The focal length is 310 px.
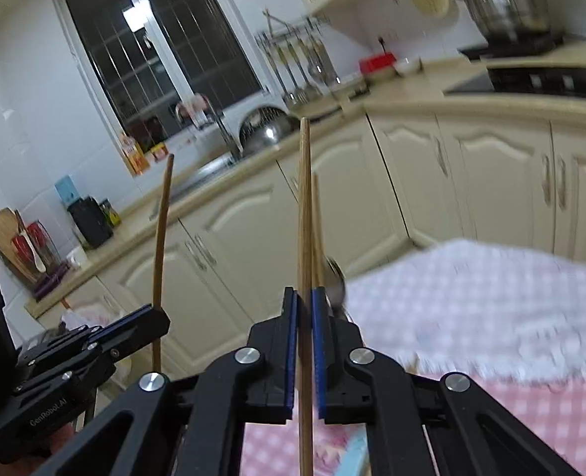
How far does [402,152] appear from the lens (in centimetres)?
112.8

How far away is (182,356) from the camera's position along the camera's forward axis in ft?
4.305

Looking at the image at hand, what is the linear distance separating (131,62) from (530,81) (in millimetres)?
1836

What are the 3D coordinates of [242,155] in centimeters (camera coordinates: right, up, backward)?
(-23.3, 37.7, -136.4)

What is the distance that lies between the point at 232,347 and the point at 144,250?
2.034 ft

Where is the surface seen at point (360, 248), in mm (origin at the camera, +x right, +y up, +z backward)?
(315, -52, -1422)

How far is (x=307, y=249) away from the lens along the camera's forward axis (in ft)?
0.423

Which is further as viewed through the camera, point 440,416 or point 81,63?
point 81,63

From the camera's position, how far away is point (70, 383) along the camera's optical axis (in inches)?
4.05

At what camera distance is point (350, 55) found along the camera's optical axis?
5.389 ft

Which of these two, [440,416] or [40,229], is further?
[40,229]

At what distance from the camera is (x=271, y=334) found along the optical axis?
92 millimetres

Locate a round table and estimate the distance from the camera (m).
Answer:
(527, 361), 0.226 m

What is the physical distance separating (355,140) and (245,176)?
1.587ft

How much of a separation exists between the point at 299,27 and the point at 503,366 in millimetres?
1855

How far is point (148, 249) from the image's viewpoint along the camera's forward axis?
1097 mm

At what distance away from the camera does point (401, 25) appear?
1.308m

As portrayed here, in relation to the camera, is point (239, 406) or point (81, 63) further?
point (81, 63)
